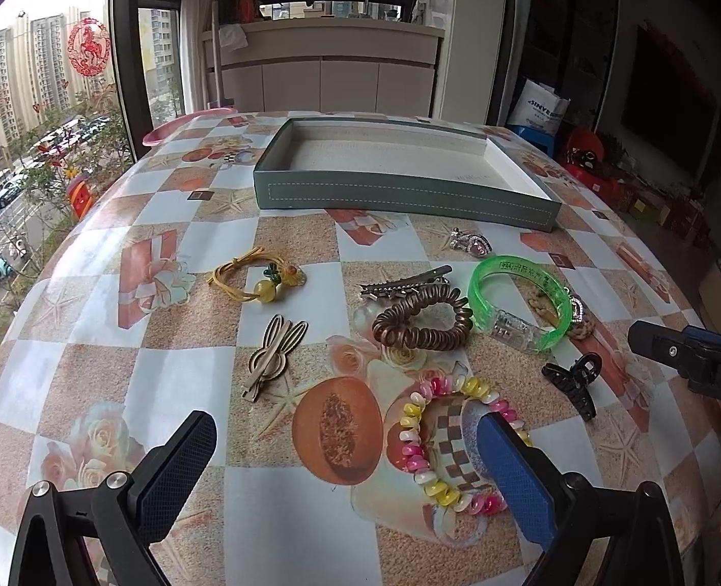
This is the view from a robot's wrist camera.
Q: Need depth of the spot at pixel (529, 180) from the camera.
A: 12 inches
Q: How far apart are the spot at pixel (228, 116) and the spot at pixel (459, 522) in real space, point to point?
A: 27 inches
Q: What is the depth value of the spot at pixel (290, 243)?
A: 9 inches
Q: Between the spot at pixel (327, 321) and the spot at pixel (290, 243), how far is it?
A: 3 inches
Q: I'm checking: the spot at pixel (459, 522) further than 9 inches from the camera?
A: No
Q: Would you say the spot at pixel (327, 453) or the spot at pixel (327, 321) is farther from the camera?
A: The spot at pixel (327, 321)
Q: I want to know how far the spot at pixel (548, 303) is from the camera.
A: 8 inches
Q: Judge whether the spot at pixel (228, 116) lies more than 13 inches away from the camera.
A: Yes
